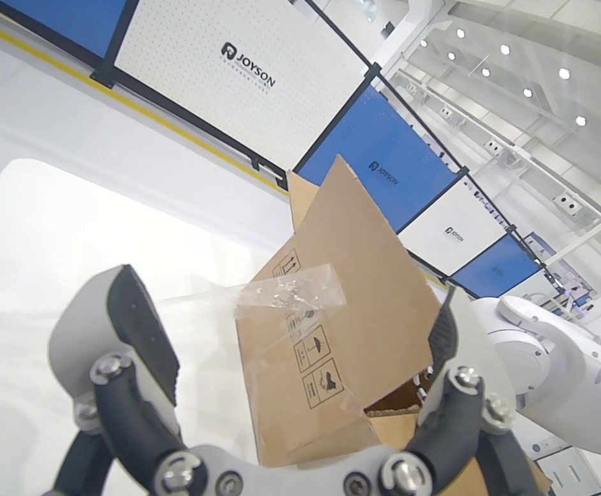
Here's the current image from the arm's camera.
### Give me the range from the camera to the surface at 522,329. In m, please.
0.30 meters

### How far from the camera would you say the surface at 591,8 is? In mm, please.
4858 millimeters

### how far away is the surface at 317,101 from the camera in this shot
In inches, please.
95 inches

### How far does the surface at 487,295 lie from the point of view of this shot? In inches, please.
181 inches

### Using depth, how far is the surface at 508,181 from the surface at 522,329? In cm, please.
653 centimeters

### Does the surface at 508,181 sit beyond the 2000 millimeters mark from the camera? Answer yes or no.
yes

